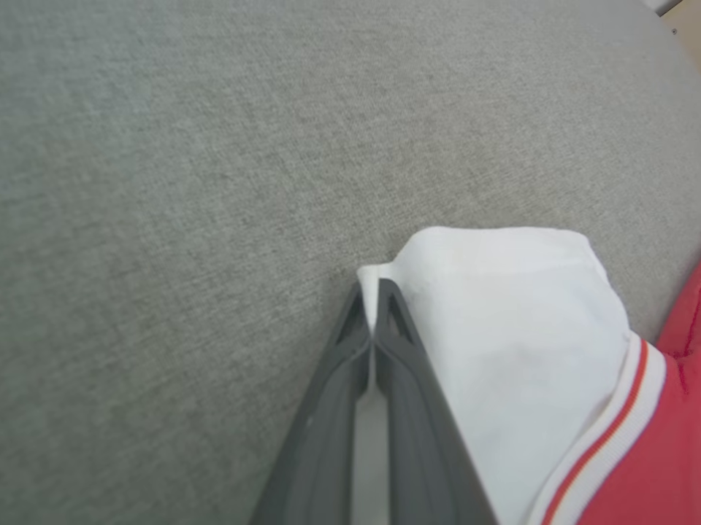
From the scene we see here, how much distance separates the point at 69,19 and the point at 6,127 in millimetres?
37

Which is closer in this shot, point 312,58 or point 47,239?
point 47,239

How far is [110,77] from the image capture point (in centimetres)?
9.1

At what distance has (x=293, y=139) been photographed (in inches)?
4.31

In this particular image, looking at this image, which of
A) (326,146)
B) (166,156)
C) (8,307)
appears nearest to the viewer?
(8,307)

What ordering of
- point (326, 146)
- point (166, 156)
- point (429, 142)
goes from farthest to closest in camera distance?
point (429, 142) → point (326, 146) → point (166, 156)

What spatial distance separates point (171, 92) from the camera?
0.318ft

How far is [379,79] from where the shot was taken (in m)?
0.140

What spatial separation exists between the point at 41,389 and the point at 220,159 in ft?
0.210

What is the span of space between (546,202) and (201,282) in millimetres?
150

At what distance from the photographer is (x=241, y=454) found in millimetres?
74

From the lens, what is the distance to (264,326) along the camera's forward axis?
8.6cm

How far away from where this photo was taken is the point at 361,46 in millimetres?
142

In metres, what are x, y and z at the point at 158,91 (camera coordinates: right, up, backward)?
(-0.051, 0.045, -0.095)

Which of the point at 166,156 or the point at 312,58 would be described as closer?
the point at 166,156

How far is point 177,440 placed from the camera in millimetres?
70

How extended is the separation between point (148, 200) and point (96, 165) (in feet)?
0.044

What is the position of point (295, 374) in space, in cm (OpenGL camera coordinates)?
(-1.3, -2.7, -8.5)

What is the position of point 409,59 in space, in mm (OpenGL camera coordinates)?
(26, 89, -155)

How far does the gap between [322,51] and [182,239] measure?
90mm

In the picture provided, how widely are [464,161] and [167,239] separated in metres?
0.116

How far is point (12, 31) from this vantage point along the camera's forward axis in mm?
85

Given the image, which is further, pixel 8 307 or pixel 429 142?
pixel 429 142
